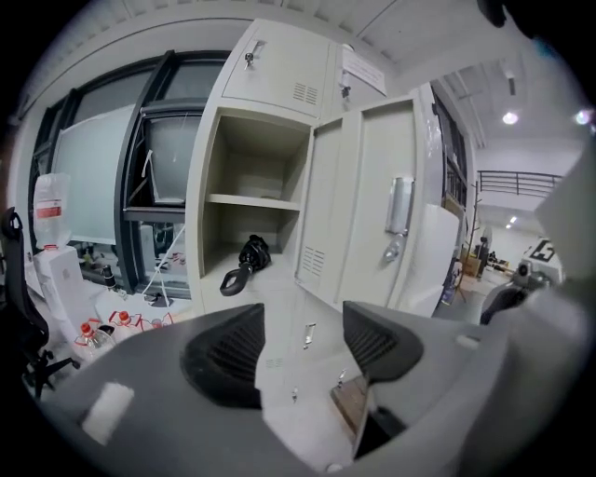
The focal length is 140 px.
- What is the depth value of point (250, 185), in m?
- 0.67 m
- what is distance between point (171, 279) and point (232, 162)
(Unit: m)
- 1.25 m
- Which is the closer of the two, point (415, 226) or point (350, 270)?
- Point (415, 226)
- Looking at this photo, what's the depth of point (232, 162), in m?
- 0.61 m
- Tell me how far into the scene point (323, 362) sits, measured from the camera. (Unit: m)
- 0.52 m
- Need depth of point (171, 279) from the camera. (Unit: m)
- 1.03 m
